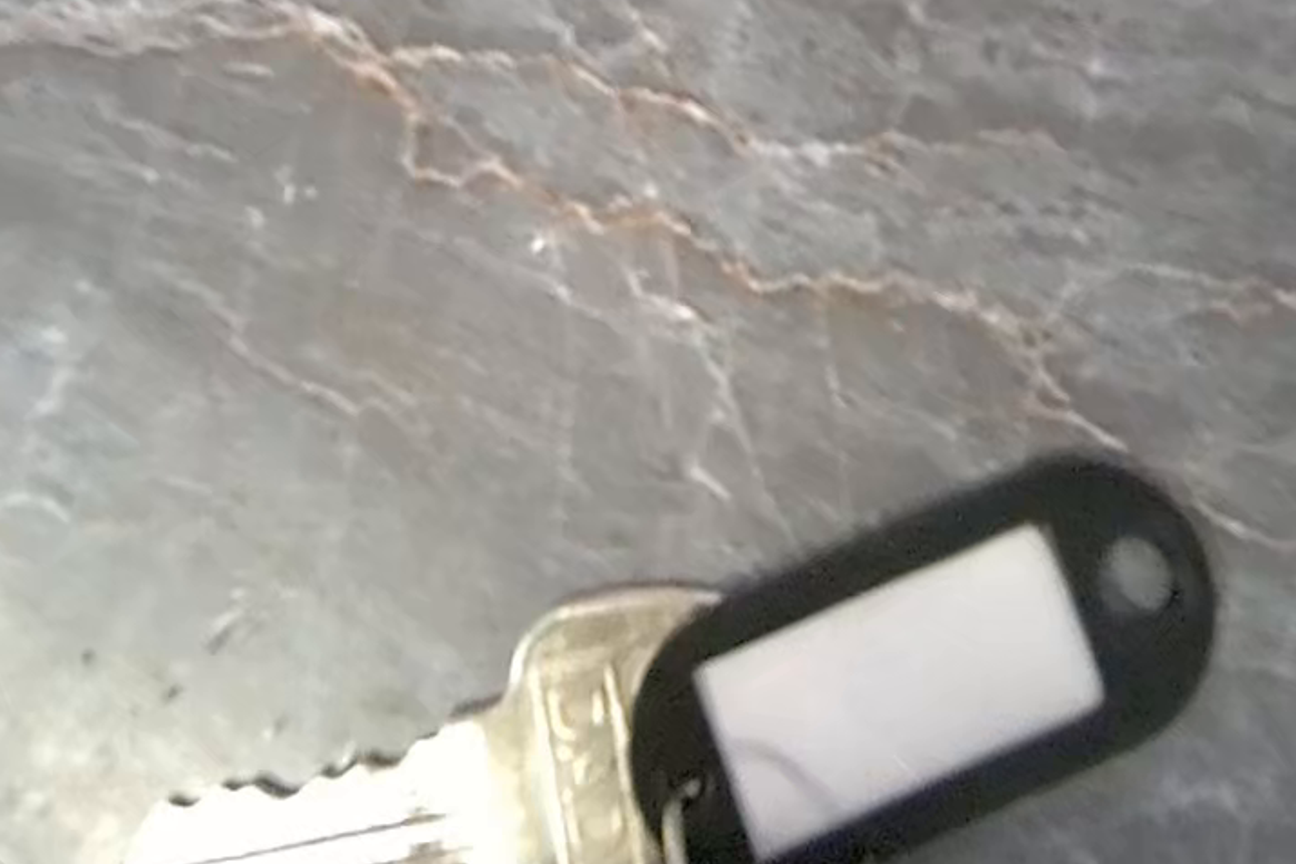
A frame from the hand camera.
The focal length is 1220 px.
length estimate for the black-tagged key at [985, 642] (centimeters) ... 4.9
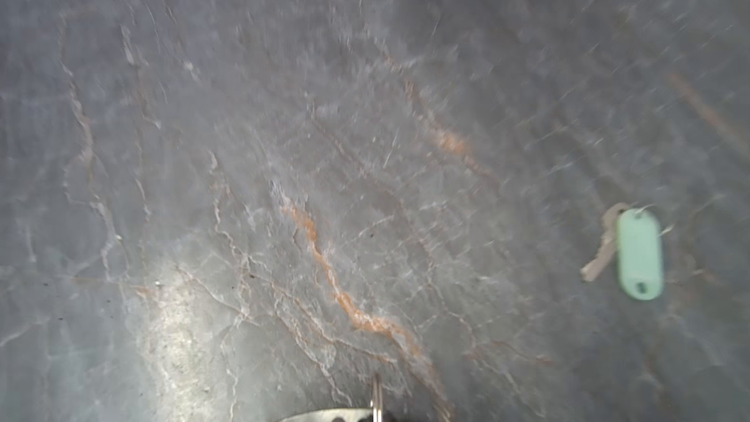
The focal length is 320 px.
length estimate for the pale green tag (centimeters) ... 5.0
